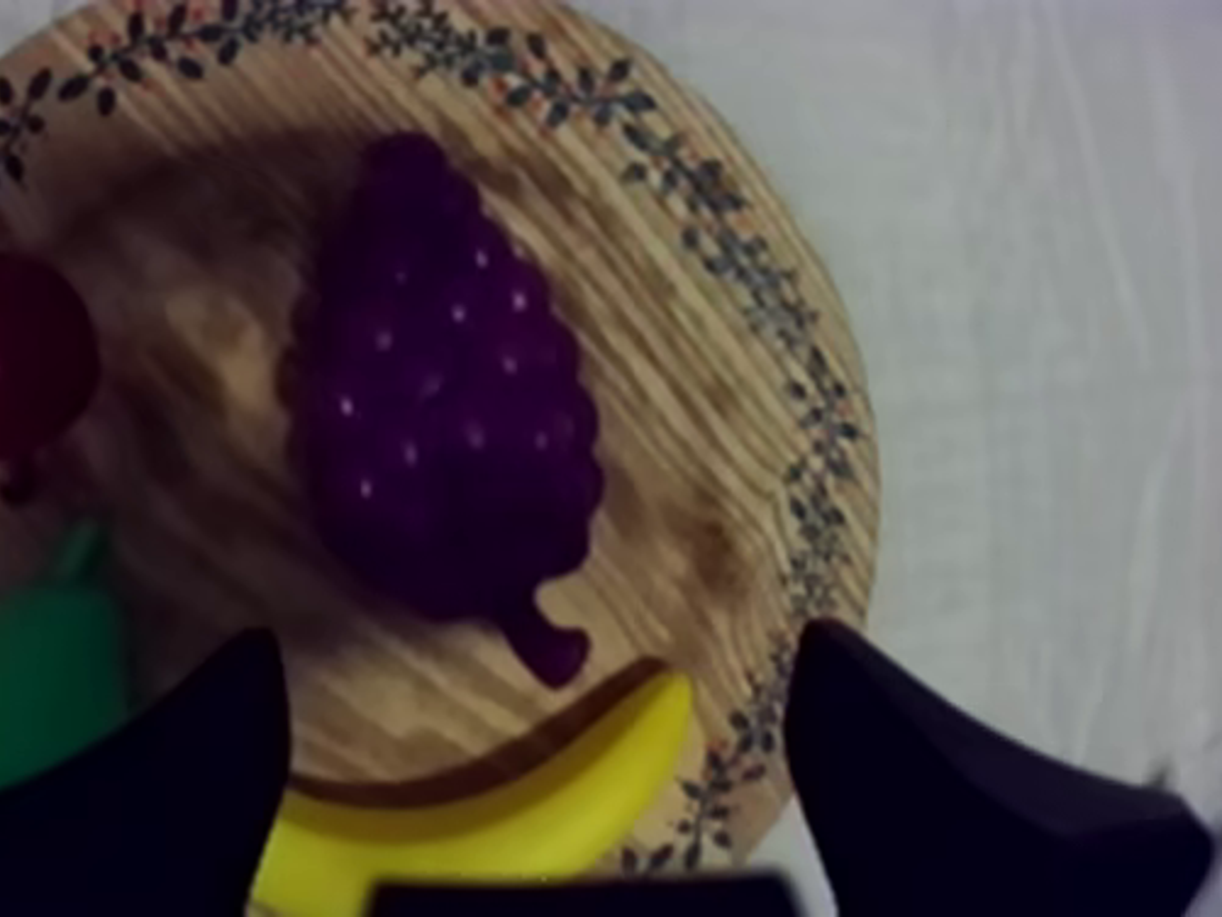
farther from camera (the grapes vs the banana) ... the banana
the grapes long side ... 12.0 centimetres
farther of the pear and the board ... the board
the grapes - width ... 7.0 centimetres
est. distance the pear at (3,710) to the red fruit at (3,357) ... 8.0 centimetres
